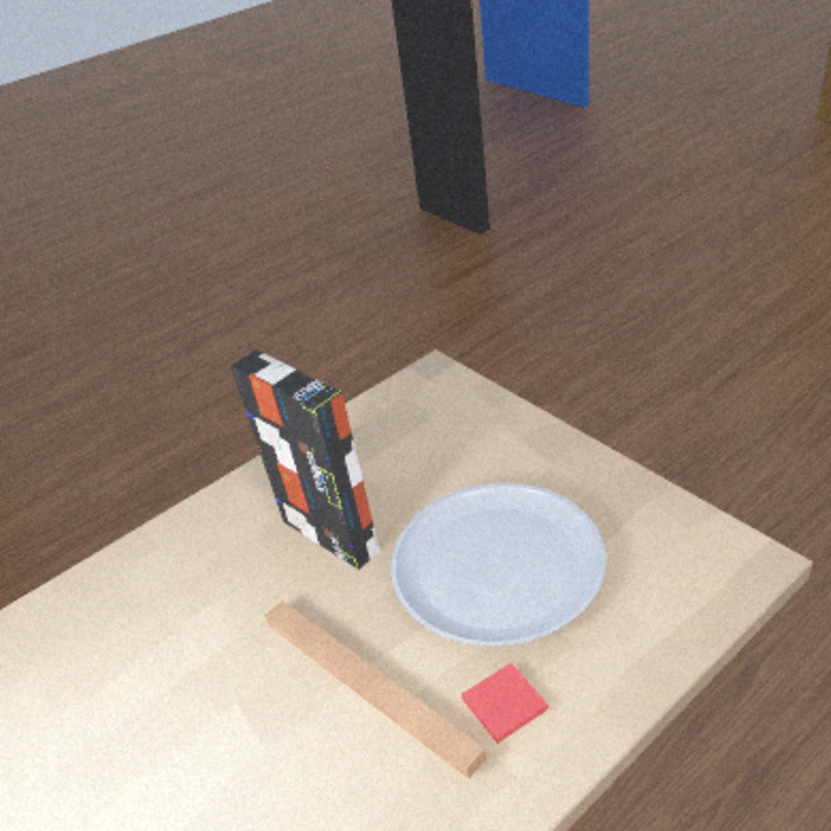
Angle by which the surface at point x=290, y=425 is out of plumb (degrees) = 0
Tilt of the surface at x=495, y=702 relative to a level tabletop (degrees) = 0
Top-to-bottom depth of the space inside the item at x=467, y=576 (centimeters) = 1.2
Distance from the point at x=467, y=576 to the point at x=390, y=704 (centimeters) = 16.8
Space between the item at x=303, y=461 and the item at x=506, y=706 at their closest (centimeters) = 19.5
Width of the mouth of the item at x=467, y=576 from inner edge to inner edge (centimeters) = 20.9
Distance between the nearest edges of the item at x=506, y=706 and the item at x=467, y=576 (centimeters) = 1.6
